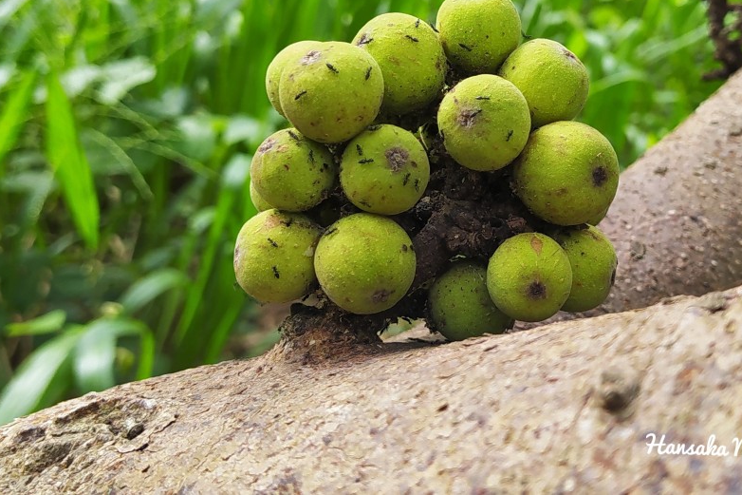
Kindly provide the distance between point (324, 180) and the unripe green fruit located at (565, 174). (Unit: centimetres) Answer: Estimated: 6.7 cm.
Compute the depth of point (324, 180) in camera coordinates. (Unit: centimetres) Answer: I'd say 29.9 cm.
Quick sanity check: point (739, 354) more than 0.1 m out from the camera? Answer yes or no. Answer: Yes.
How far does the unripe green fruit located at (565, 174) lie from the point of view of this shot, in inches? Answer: 11.4 in.
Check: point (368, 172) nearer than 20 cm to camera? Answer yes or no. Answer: No.
